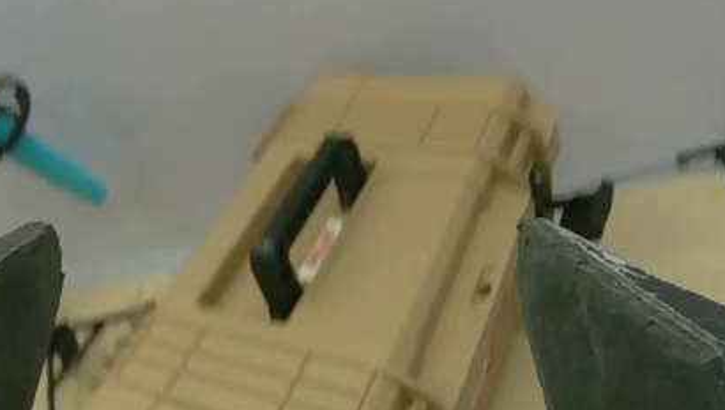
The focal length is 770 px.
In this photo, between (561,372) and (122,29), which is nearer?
(561,372)

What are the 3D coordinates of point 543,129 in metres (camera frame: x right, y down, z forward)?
(0.143, -0.062, 0.630)

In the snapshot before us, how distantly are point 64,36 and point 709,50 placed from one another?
0.631 meters

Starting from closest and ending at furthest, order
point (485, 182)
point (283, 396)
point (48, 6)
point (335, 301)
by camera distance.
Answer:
point (283, 396), point (335, 301), point (485, 182), point (48, 6)

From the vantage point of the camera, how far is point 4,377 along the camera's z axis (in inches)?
4.52

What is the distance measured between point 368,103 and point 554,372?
0.558 meters

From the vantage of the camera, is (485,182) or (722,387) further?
(485,182)

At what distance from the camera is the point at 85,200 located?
2.642 feet

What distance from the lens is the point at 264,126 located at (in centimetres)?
80.6

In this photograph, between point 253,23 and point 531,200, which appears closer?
point 531,200

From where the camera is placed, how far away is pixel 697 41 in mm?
757

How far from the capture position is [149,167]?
33.07 inches

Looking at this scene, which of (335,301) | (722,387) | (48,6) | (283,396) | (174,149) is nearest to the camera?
(722,387)

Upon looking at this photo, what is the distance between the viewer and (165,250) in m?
0.929

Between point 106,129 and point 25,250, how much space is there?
2.367 feet

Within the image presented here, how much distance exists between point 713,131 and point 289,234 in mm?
529

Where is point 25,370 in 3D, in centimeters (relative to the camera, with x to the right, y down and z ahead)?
(-5.6, 2.7, 12.3)

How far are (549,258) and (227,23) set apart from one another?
63.4 cm

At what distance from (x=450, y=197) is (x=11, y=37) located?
1.529 ft

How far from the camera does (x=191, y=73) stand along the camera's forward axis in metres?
0.758

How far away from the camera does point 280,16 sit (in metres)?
0.719

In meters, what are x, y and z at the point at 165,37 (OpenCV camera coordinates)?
(-0.194, -0.164, 0.729)

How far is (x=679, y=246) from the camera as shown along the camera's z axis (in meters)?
0.770
